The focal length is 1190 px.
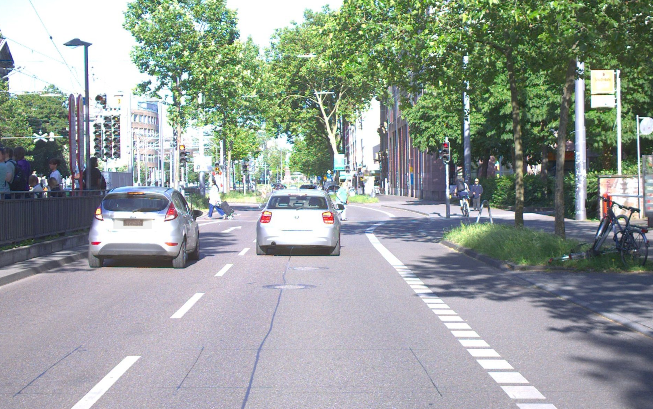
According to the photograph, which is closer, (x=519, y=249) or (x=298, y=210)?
(x=519, y=249)

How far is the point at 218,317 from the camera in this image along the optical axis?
13.9 meters

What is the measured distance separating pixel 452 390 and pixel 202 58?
4663cm

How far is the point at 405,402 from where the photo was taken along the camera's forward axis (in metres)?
8.54

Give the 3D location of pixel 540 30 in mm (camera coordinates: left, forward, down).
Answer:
(-4693, 26178, -3796)

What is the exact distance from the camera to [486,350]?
11228mm

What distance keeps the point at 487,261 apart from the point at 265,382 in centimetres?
1547

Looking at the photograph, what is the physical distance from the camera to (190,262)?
809 inches

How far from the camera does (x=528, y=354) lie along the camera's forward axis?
434 inches

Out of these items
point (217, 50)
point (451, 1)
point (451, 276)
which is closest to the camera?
point (451, 276)

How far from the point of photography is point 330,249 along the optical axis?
81.8ft

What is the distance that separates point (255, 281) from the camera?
1907cm

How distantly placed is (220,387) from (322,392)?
2.58 ft

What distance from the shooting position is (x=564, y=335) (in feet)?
40.8

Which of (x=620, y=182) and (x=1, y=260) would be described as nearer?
(x=1, y=260)

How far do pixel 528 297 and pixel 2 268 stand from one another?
8105 millimetres

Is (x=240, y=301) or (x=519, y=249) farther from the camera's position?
(x=519, y=249)

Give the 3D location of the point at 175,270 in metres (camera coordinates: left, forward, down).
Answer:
(2.70, 21.22, 1.16)

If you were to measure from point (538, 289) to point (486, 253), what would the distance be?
6.99m

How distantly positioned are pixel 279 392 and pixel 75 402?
1.49 m

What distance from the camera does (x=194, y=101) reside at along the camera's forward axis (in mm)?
54715

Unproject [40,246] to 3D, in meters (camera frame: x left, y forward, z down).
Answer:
(5.15, 21.47, 0.75)

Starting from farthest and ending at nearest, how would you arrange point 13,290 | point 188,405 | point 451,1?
point 451,1, point 13,290, point 188,405
